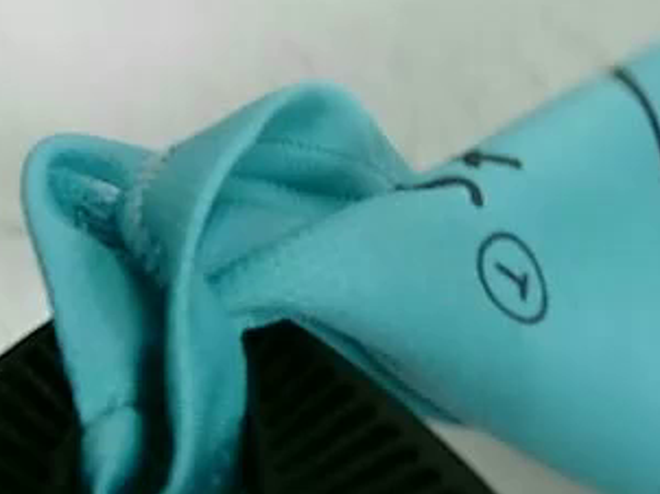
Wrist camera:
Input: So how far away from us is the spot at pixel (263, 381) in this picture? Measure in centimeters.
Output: 11.7 centimeters
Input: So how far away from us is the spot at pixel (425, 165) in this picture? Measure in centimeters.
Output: 33.0 centimeters
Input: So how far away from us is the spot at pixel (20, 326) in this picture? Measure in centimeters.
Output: 32.5 centimeters
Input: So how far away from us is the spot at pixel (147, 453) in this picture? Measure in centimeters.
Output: 11.2 centimeters
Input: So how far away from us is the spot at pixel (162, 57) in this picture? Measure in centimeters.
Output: 34.1 centimeters
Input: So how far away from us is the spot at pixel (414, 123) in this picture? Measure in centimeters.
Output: 33.4 centimeters
